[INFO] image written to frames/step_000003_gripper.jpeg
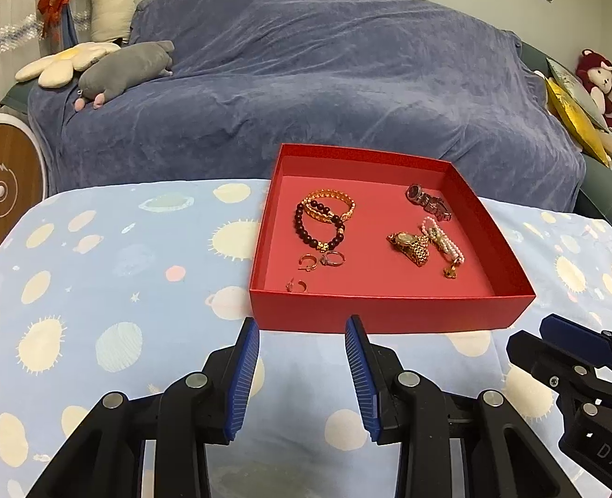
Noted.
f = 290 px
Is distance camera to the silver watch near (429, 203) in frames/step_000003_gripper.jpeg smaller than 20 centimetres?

no

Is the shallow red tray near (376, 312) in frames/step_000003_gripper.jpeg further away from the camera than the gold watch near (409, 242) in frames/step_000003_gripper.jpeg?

no

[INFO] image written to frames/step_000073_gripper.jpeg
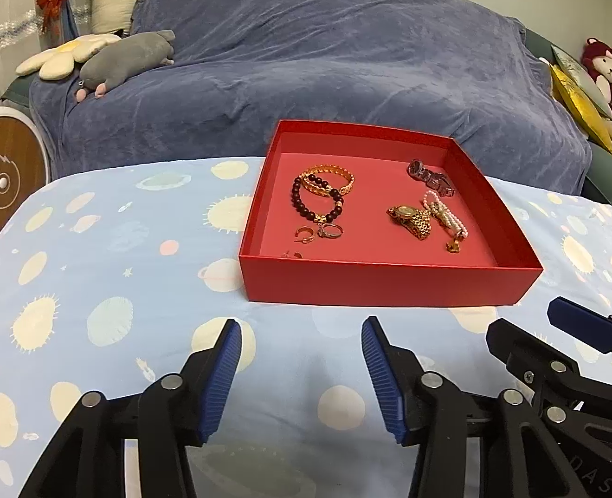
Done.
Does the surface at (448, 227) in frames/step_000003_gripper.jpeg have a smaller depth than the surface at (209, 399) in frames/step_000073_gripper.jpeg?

no

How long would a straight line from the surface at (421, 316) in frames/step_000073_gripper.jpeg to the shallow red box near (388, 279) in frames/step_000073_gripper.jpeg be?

5.0 centimetres

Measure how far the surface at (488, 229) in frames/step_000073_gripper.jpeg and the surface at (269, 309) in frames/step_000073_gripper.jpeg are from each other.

24.0 centimetres

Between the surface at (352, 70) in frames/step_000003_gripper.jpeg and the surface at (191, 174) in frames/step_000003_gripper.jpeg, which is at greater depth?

the surface at (352, 70) in frames/step_000003_gripper.jpeg

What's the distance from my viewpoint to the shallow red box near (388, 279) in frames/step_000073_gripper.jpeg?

18.7 centimetres

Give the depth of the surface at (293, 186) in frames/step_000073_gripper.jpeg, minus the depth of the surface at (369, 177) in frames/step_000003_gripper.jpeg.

-7.9 centimetres

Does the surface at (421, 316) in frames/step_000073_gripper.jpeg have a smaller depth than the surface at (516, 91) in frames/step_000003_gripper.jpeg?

yes

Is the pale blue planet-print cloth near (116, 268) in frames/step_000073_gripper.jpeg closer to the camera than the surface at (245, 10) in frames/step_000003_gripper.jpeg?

yes

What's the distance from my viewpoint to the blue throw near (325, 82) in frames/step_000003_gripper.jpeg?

83.2 centimetres

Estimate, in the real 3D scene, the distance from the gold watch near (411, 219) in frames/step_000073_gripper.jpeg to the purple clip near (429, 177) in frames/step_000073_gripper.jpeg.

10.8 centimetres

